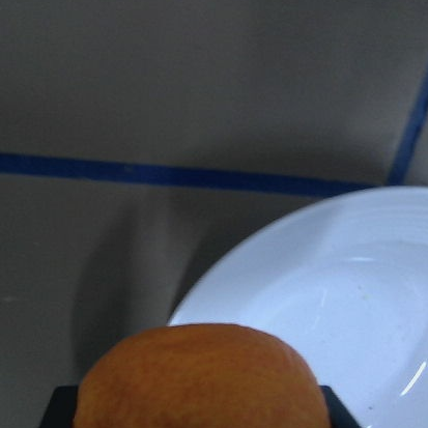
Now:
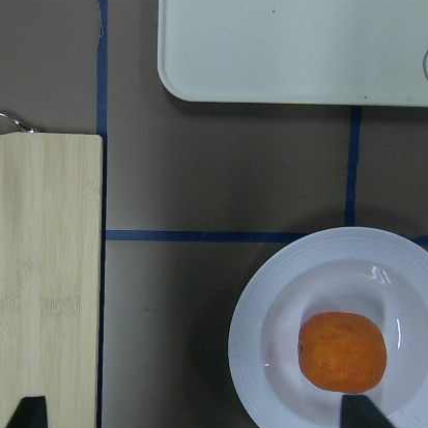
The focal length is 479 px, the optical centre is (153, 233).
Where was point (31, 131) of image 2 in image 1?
out of view
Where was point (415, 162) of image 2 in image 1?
out of view
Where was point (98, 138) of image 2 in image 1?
out of view
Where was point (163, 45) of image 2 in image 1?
out of view
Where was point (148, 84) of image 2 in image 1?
out of view
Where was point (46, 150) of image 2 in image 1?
out of view
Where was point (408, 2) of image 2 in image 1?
out of view
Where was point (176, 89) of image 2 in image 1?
out of view
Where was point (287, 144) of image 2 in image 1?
out of view
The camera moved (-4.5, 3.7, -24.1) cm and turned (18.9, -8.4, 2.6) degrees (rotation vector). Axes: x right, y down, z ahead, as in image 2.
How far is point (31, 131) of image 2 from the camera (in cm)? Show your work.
In image 1: out of view, so can't triangulate
Depth by eye ≈ 45.7 cm
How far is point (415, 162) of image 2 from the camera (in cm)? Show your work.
In image 1: out of view, so can't triangulate
Depth by eye ≈ 46.2 cm
